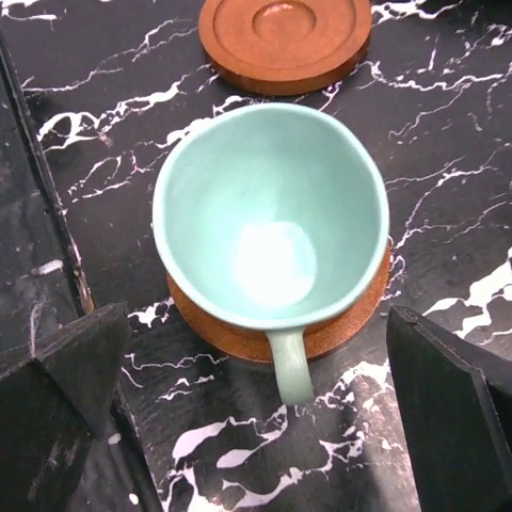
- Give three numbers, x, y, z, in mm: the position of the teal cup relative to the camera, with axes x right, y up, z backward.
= (-4, 28, -221)
